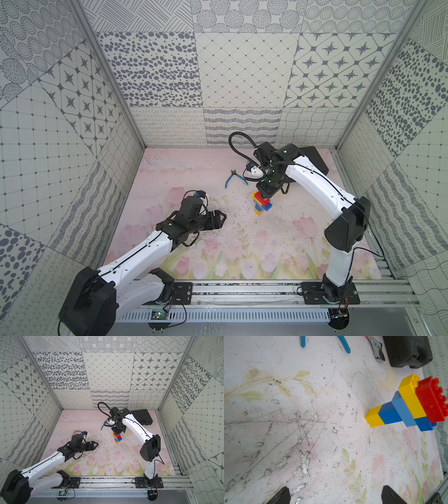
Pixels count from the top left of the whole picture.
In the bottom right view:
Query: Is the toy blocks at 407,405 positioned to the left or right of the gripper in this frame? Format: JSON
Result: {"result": "right"}
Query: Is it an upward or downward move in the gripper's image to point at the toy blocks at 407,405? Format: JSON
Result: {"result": "up"}
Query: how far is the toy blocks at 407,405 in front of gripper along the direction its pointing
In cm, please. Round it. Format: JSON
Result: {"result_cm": 13}
